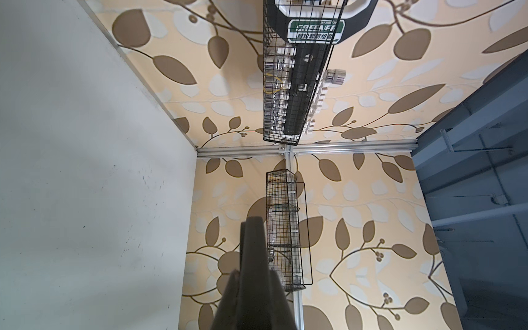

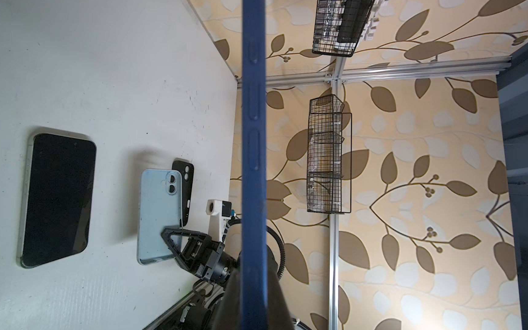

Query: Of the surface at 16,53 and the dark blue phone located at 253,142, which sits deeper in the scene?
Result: the surface at 16,53
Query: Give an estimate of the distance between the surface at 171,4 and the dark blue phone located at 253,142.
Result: 55.1 centimeters
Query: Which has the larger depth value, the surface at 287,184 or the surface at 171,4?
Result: the surface at 287,184
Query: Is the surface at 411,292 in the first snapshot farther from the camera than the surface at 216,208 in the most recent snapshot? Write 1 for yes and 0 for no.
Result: 1
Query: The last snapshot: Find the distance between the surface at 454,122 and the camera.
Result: 74.8 centimeters
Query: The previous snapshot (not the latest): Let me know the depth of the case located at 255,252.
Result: 7.7 centimeters
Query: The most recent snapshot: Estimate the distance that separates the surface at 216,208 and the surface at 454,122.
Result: 86.3 centimeters
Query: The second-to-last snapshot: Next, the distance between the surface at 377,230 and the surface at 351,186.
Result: 18.1 centimeters
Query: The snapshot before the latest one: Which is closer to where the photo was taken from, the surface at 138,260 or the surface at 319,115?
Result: the surface at 138,260
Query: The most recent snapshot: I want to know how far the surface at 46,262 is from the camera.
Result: 23.2 centimeters
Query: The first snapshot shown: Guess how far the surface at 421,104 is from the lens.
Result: 68.6 centimeters
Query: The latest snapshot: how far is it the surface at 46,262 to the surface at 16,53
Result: 22.6 centimeters
